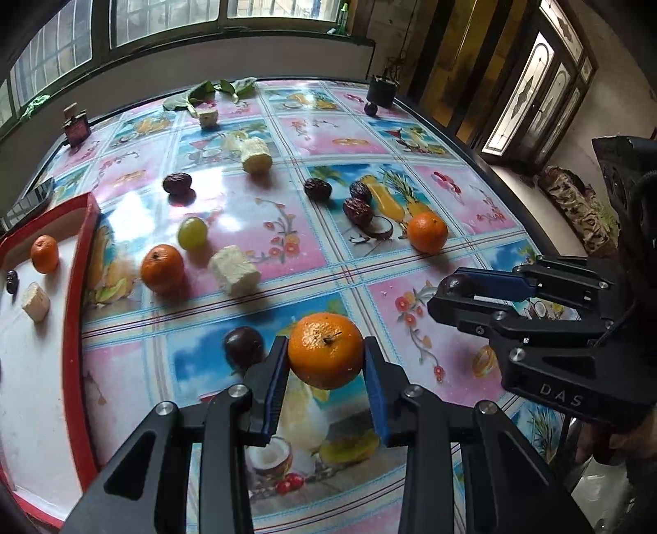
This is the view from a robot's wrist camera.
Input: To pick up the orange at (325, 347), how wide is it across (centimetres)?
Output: Around 3.2 cm across.
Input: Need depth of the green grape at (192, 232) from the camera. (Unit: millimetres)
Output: About 164 mm from the camera.
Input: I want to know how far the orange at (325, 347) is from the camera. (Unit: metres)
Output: The orange at (325, 347) sits about 0.099 m away.
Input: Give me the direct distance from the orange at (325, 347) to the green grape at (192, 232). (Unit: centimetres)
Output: About 13.1 cm apart.
